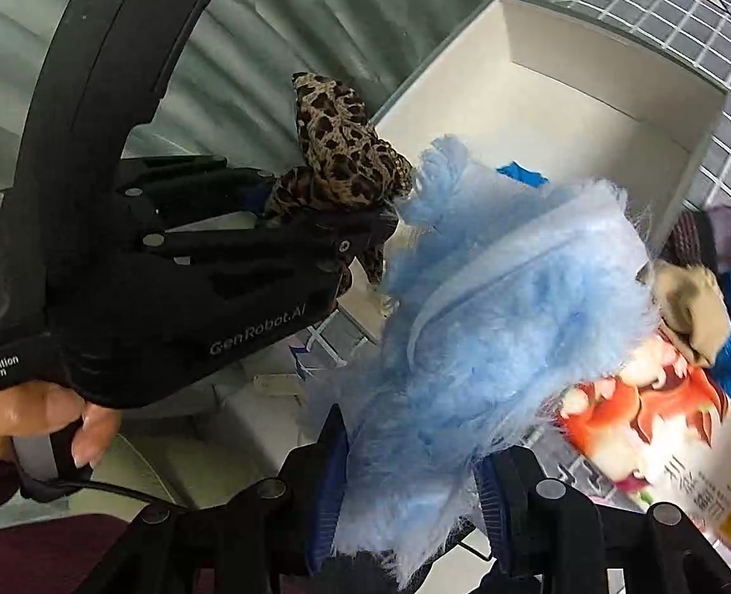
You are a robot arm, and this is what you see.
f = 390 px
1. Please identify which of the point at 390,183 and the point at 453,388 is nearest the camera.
The closer one is the point at 453,388.
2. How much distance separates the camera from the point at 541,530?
Close to 63 mm.
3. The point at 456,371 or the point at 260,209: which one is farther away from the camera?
The point at 260,209 is the more distant one.
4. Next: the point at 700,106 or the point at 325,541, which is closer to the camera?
I'd say the point at 325,541.
